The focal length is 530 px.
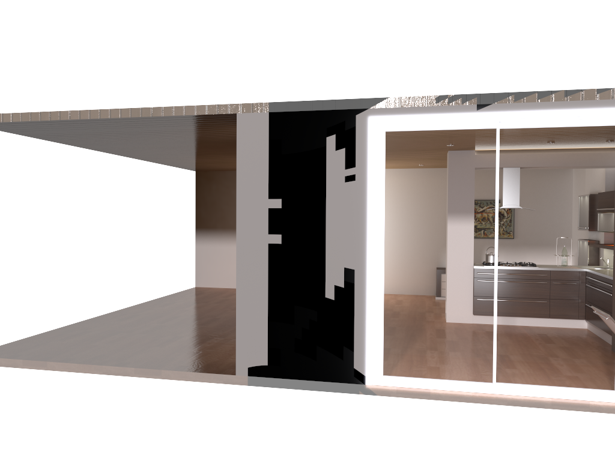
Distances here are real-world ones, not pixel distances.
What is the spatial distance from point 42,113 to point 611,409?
6471mm

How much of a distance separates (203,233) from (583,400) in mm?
9139

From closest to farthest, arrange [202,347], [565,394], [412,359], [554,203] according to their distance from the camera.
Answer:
[565,394], [412,359], [202,347], [554,203]

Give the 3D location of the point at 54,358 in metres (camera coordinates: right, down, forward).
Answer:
(-2.92, 1.47, 6.14)

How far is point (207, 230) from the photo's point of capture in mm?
12362

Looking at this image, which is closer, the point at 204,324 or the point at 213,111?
the point at 213,111

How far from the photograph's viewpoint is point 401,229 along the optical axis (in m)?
11.4

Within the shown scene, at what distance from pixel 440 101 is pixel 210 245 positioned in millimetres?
8282

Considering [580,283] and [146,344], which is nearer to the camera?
[146,344]

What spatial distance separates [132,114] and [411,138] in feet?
11.6

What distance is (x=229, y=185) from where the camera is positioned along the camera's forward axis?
12.2 meters

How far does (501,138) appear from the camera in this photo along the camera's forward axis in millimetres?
7023

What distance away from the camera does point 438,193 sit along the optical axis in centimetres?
1124

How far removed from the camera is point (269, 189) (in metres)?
5.39

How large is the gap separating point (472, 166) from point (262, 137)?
417cm

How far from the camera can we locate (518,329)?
7909mm

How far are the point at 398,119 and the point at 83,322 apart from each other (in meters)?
5.86

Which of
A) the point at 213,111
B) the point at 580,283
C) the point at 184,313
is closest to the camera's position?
the point at 213,111

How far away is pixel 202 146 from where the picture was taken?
8.05m

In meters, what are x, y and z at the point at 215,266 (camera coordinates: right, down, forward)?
(-2.14, 0.83, 12.34)

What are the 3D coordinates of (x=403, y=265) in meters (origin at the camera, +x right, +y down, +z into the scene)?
(2.07, 0.74, 11.42)

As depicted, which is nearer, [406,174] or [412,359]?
[412,359]

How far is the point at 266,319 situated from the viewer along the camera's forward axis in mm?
5429
